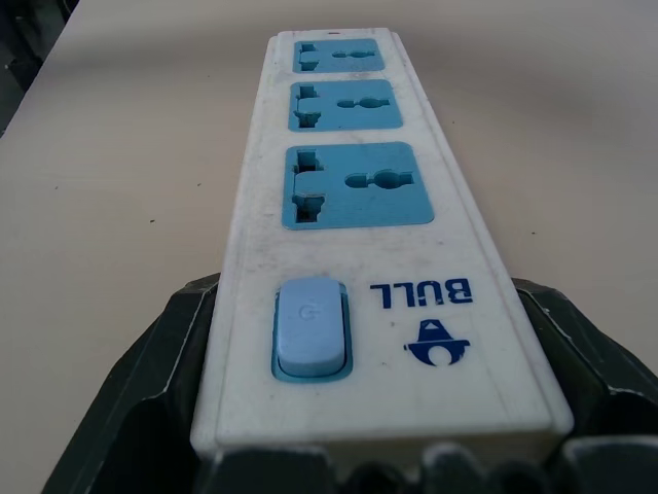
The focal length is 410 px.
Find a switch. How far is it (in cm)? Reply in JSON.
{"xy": [309, 318], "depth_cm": 6.6}
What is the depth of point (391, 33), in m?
0.169
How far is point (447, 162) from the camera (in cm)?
10.2
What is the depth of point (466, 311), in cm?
6.9
